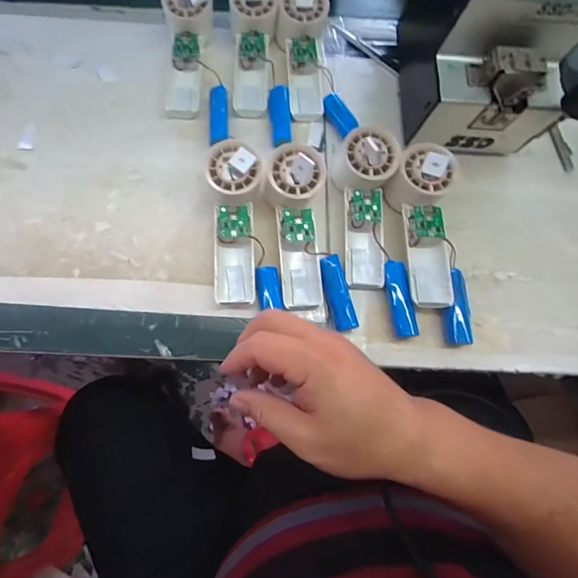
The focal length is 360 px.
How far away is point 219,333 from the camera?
353 millimetres

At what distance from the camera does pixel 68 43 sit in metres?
0.404

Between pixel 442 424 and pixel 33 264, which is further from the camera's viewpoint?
pixel 33 264

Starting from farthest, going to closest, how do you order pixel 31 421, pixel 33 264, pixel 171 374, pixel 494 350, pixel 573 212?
1. pixel 31 421
2. pixel 171 374
3. pixel 573 212
4. pixel 494 350
5. pixel 33 264

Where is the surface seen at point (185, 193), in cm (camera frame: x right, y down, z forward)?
(-11.3, -10.5, 37.7)

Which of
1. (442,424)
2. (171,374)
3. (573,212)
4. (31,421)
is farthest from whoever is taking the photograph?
(31,421)

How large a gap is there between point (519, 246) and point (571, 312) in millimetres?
77

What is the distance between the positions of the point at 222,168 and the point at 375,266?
0.179 metres

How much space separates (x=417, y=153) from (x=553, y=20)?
0.151 meters

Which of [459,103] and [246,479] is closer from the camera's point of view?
[459,103]

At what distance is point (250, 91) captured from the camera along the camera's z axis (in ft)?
1.384

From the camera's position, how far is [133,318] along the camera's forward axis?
0.345m

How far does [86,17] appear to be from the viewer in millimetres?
415

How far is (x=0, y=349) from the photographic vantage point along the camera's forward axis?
31.9 centimetres

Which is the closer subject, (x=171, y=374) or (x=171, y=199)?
(x=171, y=199)

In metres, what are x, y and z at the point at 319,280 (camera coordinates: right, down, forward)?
(0.027, -0.010, 0.362)

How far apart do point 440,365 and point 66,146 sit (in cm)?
45.7

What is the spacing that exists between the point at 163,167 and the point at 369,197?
22.4 centimetres

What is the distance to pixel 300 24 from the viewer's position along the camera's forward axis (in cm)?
40.3

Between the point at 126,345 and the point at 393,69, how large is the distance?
0.447 meters

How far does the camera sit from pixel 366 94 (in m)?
0.444

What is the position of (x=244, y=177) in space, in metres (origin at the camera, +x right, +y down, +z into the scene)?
(-0.044, -0.108, 0.341)

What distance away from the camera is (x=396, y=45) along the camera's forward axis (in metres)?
0.455
